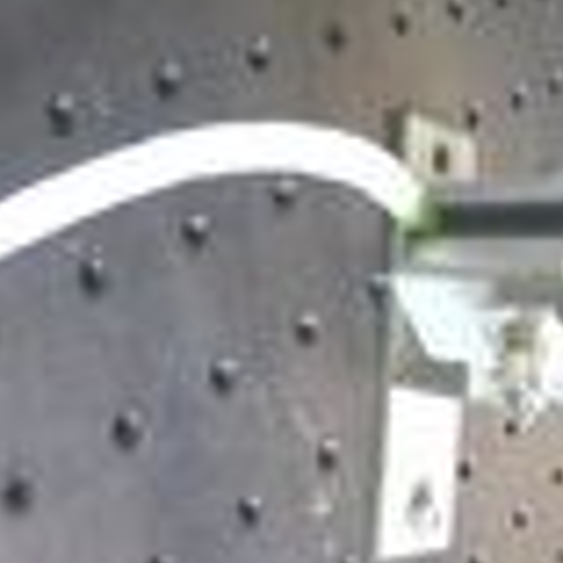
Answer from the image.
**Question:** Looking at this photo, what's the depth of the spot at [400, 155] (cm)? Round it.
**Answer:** 20

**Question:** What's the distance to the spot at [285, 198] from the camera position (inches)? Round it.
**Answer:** 7

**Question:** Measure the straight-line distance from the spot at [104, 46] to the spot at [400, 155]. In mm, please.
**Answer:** 85

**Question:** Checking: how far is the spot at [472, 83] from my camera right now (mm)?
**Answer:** 221

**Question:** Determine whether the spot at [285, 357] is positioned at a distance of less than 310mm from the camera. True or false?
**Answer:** true

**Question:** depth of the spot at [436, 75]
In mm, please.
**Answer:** 211

